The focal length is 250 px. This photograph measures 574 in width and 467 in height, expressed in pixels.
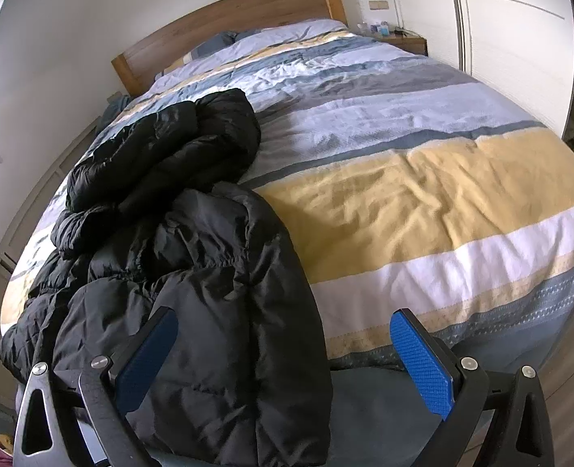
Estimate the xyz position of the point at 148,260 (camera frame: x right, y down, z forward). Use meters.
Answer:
(-0.155, 0.030, 0.247)

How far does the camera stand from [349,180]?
0.300 metres

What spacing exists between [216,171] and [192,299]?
20.8cm

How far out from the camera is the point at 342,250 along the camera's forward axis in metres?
0.245

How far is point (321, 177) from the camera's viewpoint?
31.7cm

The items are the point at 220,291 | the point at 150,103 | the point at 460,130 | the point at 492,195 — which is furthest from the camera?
the point at 150,103

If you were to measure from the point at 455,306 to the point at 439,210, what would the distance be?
0.110m

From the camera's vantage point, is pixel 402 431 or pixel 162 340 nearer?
pixel 162 340

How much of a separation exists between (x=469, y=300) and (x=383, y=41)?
71.60 inches

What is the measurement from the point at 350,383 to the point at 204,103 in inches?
20.44

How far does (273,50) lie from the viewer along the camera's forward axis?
111.4 cm

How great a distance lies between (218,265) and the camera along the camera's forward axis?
231mm

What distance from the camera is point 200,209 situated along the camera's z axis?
26.7 cm

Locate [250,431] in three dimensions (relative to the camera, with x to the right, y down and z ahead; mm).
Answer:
(-19, 106, 101)

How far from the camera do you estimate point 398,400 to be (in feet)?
0.491

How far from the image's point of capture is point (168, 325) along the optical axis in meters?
0.093

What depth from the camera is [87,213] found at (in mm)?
261

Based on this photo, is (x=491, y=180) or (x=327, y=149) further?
(x=327, y=149)

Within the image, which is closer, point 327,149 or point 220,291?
point 220,291

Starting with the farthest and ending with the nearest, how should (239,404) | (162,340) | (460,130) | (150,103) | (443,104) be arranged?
(150,103)
(443,104)
(460,130)
(239,404)
(162,340)

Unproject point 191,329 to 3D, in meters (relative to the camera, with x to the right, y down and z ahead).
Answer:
(-0.065, 0.065, 0.153)

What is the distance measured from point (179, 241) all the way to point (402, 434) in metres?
0.281

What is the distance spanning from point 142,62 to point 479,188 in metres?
2.200
